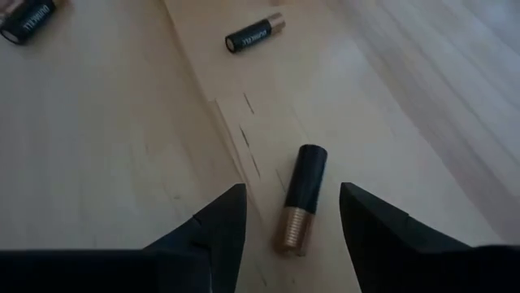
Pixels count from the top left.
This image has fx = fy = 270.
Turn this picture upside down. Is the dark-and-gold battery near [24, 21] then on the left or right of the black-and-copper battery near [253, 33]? right
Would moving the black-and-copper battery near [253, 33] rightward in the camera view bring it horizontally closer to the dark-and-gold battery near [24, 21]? no
